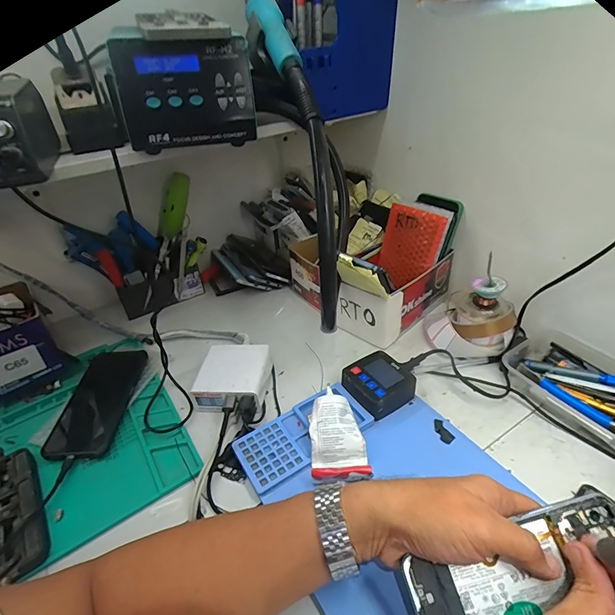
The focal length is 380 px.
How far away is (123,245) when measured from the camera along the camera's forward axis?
2.139 feet

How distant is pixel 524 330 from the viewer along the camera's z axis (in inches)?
20.89

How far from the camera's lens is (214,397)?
1.545 ft

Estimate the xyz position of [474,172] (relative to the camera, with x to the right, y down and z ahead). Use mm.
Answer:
(254, -206, 578)

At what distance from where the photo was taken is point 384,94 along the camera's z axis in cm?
61.5

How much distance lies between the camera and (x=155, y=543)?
0.31 meters

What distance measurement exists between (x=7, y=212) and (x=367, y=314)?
53.6 centimetres

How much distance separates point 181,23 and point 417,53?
1.129 feet

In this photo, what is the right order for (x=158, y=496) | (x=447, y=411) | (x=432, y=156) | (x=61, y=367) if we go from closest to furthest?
1. (x=158, y=496)
2. (x=447, y=411)
3. (x=61, y=367)
4. (x=432, y=156)

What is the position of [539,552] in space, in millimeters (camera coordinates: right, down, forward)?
(155, 163, 254)

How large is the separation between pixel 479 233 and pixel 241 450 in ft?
1.51

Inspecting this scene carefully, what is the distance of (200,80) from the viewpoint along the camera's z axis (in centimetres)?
44.3

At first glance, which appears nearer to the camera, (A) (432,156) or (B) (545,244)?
(B) (545,244)

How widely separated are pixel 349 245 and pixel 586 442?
1.344 feet

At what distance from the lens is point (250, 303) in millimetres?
712

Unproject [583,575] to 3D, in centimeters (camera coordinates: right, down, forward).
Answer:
(17.8, 17.3, 24.5)

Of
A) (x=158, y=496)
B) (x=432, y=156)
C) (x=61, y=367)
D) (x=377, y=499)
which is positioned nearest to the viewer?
(x=377, y=499)

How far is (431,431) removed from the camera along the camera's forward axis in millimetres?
429

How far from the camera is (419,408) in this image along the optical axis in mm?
456

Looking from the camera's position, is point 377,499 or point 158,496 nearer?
point 377,499

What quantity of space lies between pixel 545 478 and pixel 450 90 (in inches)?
21.05

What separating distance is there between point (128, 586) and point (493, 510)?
267 mm

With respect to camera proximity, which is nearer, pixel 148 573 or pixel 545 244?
pixel 148 573
